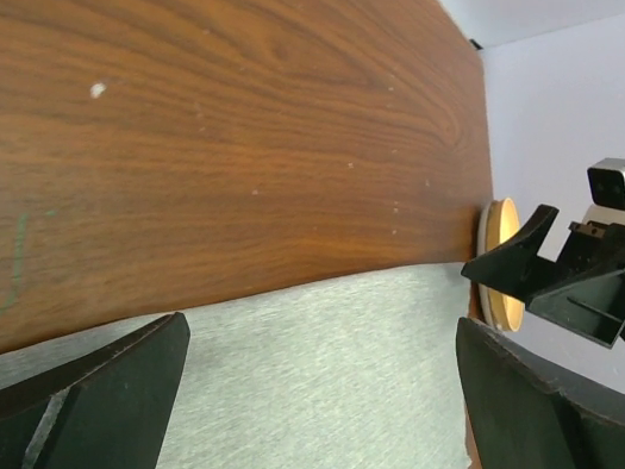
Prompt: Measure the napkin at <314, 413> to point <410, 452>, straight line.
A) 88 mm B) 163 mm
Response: B) 163 mm

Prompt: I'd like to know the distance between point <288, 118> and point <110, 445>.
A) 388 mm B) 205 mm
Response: B) 205 mm

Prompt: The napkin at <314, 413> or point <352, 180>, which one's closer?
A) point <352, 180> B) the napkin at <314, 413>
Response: B) the napkin at <314, 413>

